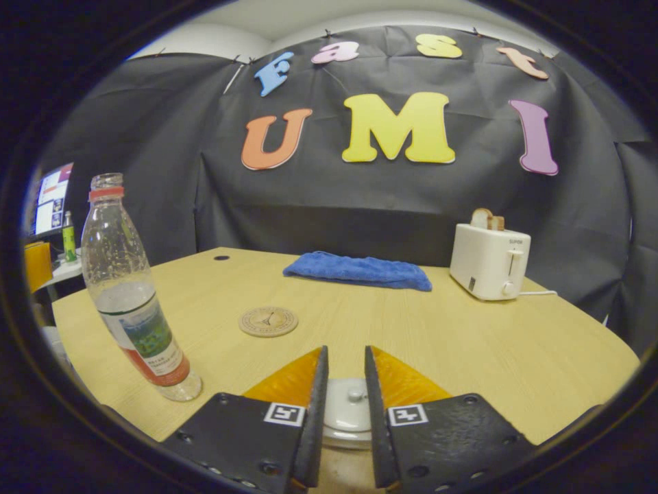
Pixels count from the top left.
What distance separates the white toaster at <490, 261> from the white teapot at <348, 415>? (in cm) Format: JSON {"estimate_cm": 42.1}
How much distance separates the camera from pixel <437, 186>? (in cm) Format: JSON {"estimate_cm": 55.8}
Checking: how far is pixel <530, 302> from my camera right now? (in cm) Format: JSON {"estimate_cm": 31.5}
